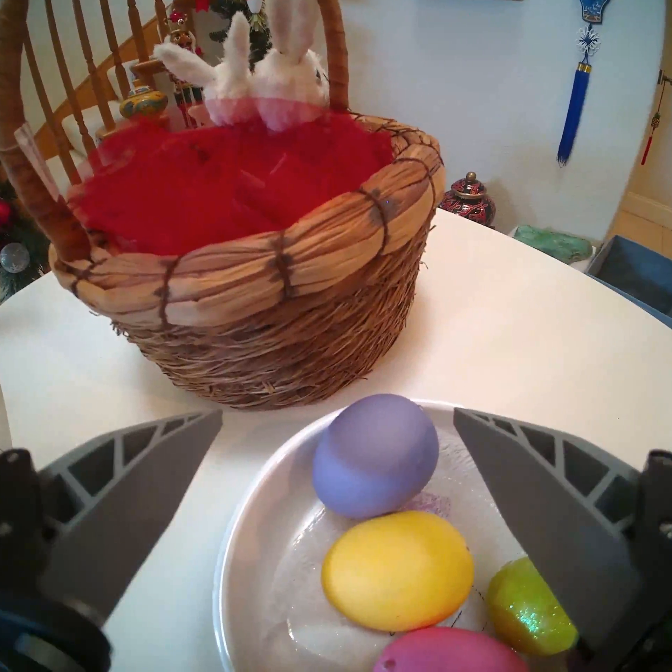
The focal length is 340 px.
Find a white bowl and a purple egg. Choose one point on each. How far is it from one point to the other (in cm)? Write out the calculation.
White bowl: pixel (276, 622), depth ≈ 11.7 cm
Purple egg: pixel (376, 453), depth ≈ 11.3 cm
Offset in the image plane ≈ 8.3 cm
Depth offset = 11.7 - 11.3 = 0.4 cm
Straight-line distance = √(offset in the image plane² + depth offset²) = √(8.3² + 0.4²) = 8.3 cm
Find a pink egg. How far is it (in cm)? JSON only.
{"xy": [426, 649], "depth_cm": 8.4}
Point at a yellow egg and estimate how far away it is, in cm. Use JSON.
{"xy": [398, 571], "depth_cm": 10.2}
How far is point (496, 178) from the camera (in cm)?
128.0
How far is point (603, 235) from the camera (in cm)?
114.5
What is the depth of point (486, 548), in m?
0.134
